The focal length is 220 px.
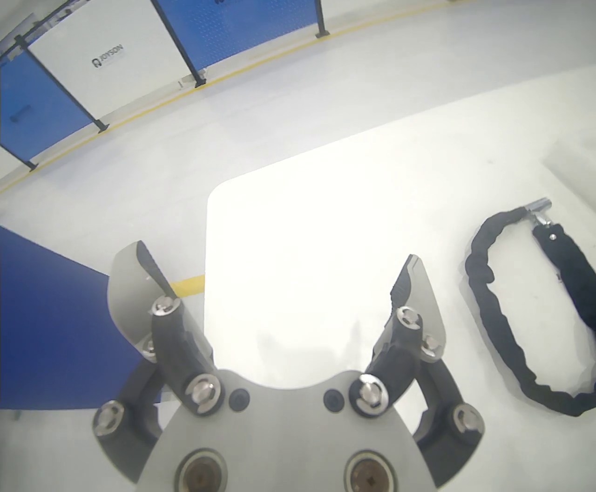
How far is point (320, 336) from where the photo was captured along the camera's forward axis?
29.0 cm

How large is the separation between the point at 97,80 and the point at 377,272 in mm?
3719

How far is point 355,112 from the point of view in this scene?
1.57 metres

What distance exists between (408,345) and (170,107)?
3272 mm

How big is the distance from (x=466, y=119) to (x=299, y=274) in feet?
1.46

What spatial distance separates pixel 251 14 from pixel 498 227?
10.267 feet

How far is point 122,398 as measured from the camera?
71 millimetres

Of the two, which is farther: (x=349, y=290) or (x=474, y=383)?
(x=349, y=290)

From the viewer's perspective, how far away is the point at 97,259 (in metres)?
1.55

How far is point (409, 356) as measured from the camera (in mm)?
72

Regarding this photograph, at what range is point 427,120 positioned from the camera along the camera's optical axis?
433 mm

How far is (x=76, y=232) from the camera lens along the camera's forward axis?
1.80 m

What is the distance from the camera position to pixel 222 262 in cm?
39.6

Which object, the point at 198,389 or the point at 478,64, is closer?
the point at 198,389

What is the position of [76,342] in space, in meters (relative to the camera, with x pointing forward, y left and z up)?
(0.566, 0.583, -0.264)

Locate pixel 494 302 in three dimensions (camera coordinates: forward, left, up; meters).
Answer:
(0.240, -0.233, -0.064)

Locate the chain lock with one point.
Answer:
[566,256]

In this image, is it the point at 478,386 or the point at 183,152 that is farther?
the point at 183,152
